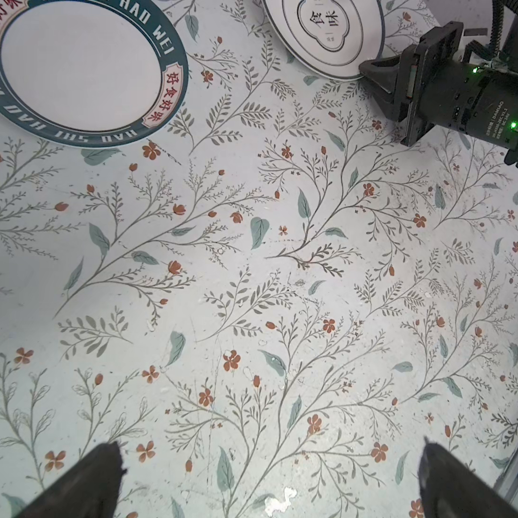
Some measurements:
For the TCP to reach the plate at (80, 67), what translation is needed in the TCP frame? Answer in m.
The plate at (80, 67) is 0.171 m left, 0.122 m up and 0.288 m forward.
